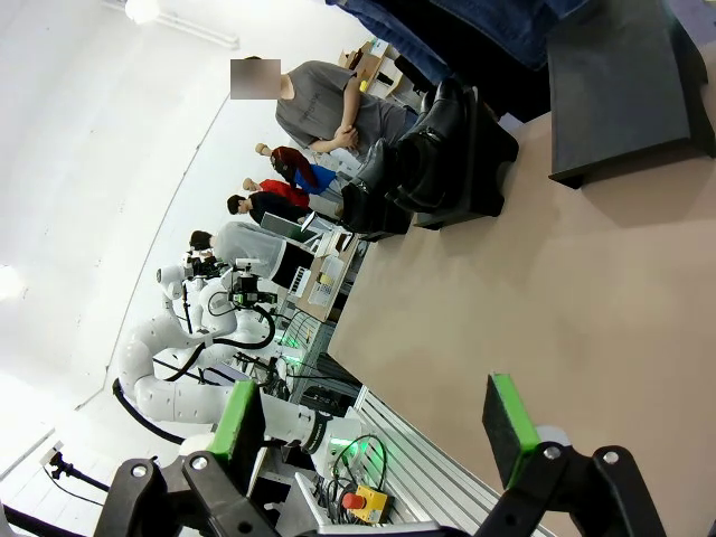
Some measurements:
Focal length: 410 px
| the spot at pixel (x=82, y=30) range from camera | 2.93 metres |
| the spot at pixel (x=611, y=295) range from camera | 0.38 metres |
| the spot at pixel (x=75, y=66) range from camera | 2.99 metres |
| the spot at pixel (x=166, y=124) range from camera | 3.42 metres |
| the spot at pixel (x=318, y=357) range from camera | 2.23 metres |
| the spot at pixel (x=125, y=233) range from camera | 3.44 metres |
